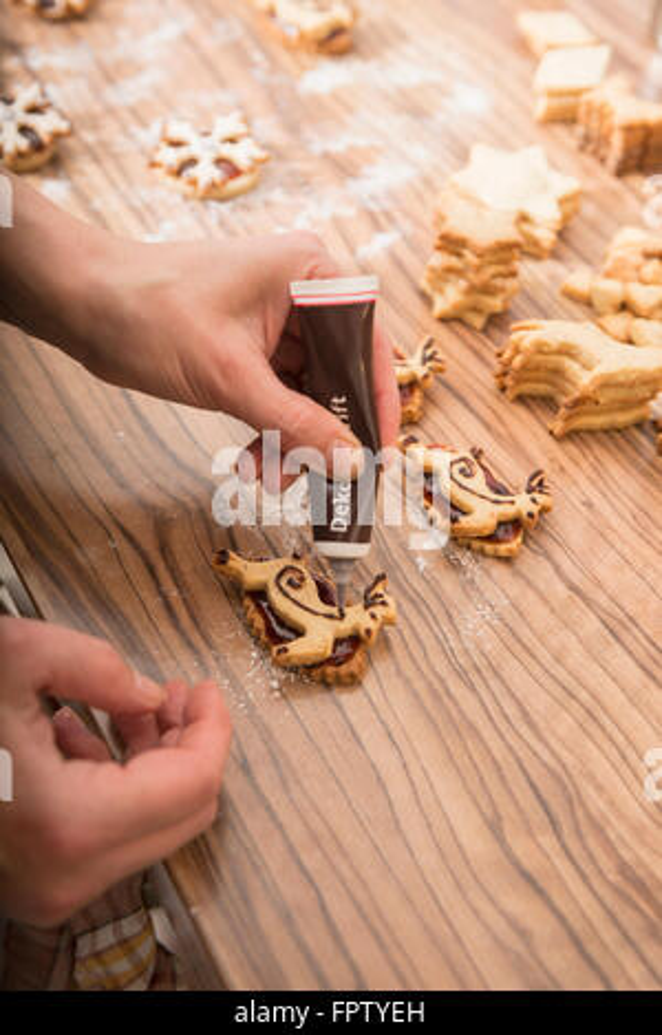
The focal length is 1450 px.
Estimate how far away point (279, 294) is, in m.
0.540
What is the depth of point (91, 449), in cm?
59.3
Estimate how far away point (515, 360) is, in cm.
61.0
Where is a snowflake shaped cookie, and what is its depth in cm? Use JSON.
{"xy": [210, 157], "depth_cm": 70.3}
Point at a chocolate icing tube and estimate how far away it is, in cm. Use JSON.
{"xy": [351, 404], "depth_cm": 51.4}
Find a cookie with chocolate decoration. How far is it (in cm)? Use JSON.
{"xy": [307, 616], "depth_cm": 52.5}
